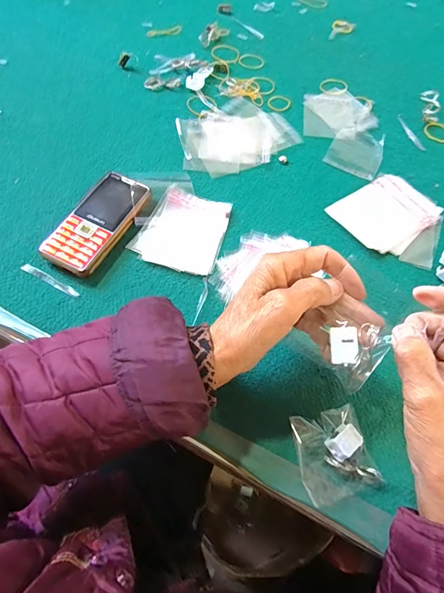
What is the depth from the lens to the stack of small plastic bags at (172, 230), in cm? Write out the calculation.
Opposite edges: (129, 242), (212, 269)
Real size parallel to the image plane ~ 9.4 cm
Apparent size = sqrt((212 - 129)**2 + (269 - 242)**2) = 87 px
Focal length ~ 350 px
Distance from the camera = focal length * real size / apparent size = 350 * 9.4 / 87 = 37.8 cm
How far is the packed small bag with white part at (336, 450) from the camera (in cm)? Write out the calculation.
Opposite edges: (294, 416), (332, 506)
Real size parallel to the image plane ~ 8.0 cm
Apparent size = sqrt((332 - 294)**2 + (506 - 416)**2) = 98 px
Distance from the camera = focal length * real size / apparent size = 350 * 8.0 / 98 = 28.6 cm
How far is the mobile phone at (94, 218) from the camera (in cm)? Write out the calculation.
Opposite edges: (137, 181), (58, 266)
Real size parallel to the image plane ~ 12.4 cm
Apparent size = sqrt((137 - 58)**2 + (266 - 181)**2) = 116 px
Distance from the camera = focal length * real size / apparent size = 350 * 12.4 / 116 = 37.4 cm
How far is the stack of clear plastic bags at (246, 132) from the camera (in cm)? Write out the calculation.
Opposite edges: (184, 167), (295, 129)
Real size parallel to the image plane ~ 15.1 cm
Apparent size = sqrt((295 - 184)**2 + (167 - 129)**2) = 117 px
Distance from the camera = focal length * real size / apparent size = 350 * 15.1 / 117 = 45.2 cm
